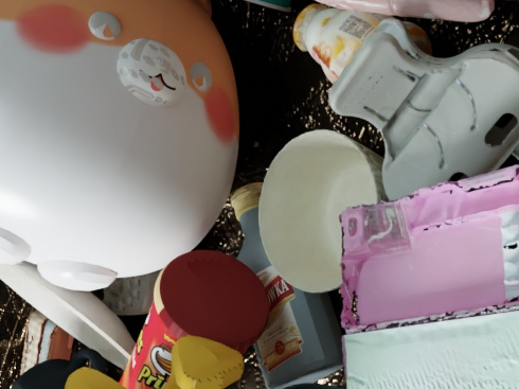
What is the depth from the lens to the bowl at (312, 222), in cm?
70.8
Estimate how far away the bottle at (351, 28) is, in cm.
69.6
